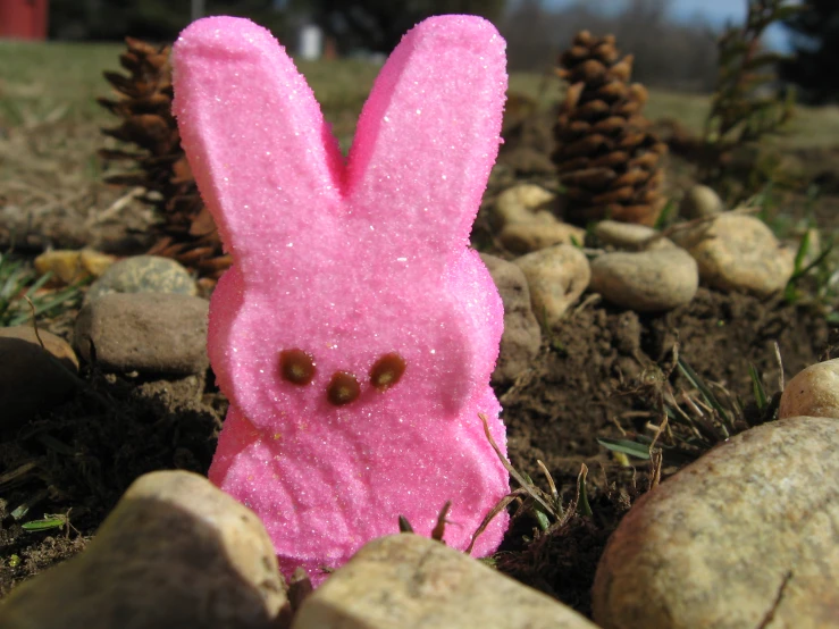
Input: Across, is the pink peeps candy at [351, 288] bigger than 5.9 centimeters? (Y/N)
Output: N
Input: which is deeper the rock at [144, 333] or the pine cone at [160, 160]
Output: the pine cone
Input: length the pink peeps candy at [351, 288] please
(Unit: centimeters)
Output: approximately 6.4 centimeters
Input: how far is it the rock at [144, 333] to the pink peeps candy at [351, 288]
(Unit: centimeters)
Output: approximately 4.7 centimeters
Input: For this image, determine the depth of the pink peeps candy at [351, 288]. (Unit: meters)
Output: approximately 0.151 meters
